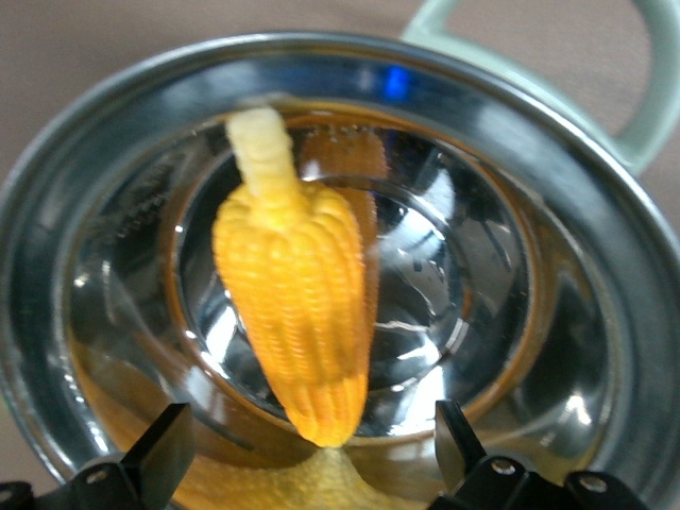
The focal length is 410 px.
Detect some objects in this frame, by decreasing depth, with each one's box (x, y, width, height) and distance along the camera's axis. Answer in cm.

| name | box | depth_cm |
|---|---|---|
| stainless steel bowl | [0, 33, 680, 475] | 23.7 |
| yellow corn cob | [212, 108, 159, 338] | 15.5 |

